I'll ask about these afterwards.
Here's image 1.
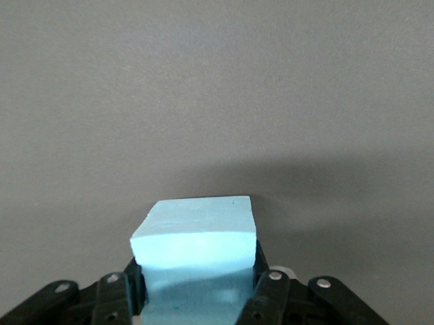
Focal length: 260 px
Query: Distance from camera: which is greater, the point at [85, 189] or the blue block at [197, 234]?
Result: point at [85, 189]
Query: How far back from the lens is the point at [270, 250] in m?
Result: 0.196
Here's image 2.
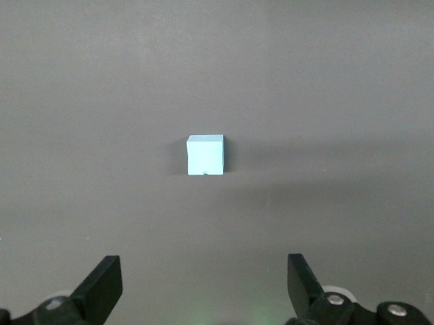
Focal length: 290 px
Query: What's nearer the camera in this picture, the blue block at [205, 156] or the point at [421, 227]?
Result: blue block at [205, 156]
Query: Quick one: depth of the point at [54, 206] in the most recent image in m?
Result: 0.589
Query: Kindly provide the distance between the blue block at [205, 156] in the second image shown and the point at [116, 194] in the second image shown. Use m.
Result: 0.218
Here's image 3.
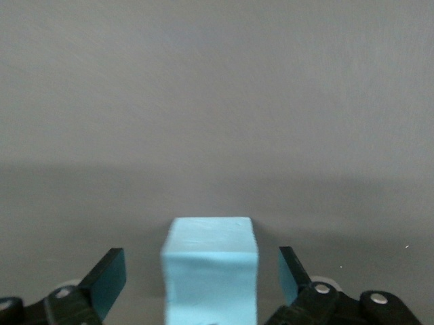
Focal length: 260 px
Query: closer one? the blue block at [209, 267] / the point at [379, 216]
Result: blue block at [209, 267]
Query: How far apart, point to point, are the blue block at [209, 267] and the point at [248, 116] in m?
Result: 0.118
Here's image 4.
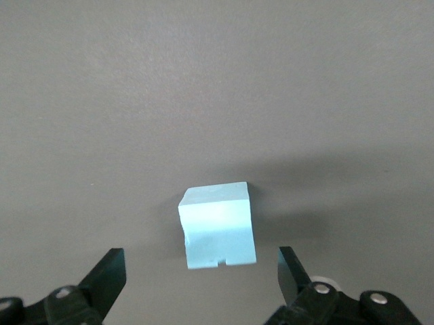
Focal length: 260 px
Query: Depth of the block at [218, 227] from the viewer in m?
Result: 0.214
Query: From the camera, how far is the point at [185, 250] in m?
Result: 0.290
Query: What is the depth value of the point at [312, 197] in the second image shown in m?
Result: 0.567
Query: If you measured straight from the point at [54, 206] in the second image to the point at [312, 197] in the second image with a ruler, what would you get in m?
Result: 0.524
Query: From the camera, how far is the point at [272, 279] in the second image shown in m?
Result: 0.620
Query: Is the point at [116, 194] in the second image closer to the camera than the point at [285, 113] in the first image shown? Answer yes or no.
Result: no
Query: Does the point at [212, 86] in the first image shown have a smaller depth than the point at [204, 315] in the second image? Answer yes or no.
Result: yes
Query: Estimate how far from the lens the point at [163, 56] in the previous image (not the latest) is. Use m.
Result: 0.206
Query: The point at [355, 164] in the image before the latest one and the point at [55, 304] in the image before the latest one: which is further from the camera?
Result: point at [355, 164] in the image before the latest one
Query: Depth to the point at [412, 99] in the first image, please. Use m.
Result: 0.177
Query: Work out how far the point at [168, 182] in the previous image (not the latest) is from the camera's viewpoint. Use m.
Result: 0.223
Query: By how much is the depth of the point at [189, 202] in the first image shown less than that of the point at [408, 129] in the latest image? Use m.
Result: 0.081
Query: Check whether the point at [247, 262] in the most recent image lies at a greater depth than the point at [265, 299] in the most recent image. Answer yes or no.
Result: no
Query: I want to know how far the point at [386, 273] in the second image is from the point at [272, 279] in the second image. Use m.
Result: 0.252
